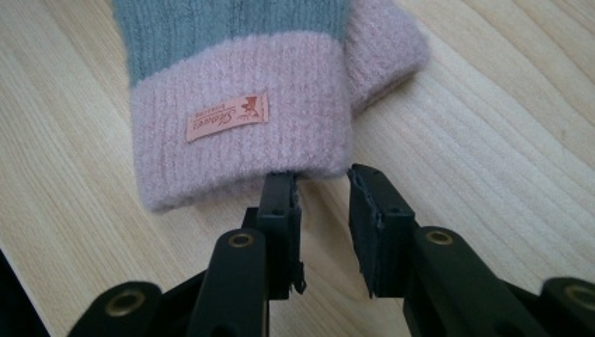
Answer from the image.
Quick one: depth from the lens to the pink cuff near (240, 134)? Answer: 10.7cm
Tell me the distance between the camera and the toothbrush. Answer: I don't see the toothbrush anywhere in the frame.
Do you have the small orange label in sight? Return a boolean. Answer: True
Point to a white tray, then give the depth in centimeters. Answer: I can't spot any white tray.
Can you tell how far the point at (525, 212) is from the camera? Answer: 11.8cm
